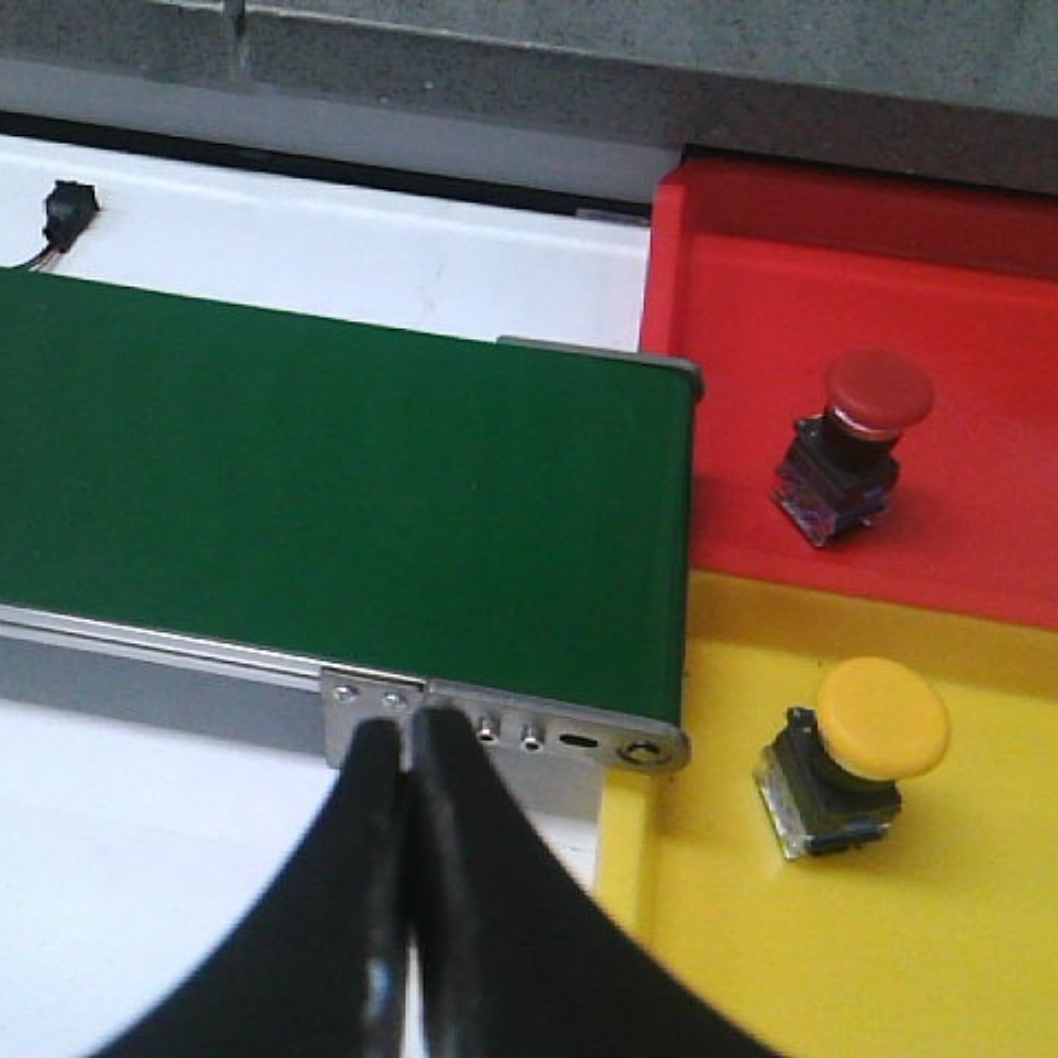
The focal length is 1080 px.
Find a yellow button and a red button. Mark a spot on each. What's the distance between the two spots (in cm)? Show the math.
Yellow button: at (884, 726), depth ~ 31.6 cm
Red button: at (880, 386), depth ~ 39.3 cm
Difference in the image plane ~ 11.1 cm
Depth difference = 39.3 - 31.6 = 7.7 cm
Distance = sqrt(difference in the image plane**2 + depth difference**2) = sqrt(11.1**2 + 7.7**2) = 13.5 cm
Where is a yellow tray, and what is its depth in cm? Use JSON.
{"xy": [953, 937], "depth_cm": 35.2}
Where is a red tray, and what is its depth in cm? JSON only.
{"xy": [787, 265], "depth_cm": 54.8}
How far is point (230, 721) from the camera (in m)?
0.396
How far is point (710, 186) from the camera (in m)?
0.539
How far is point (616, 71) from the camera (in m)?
0.495
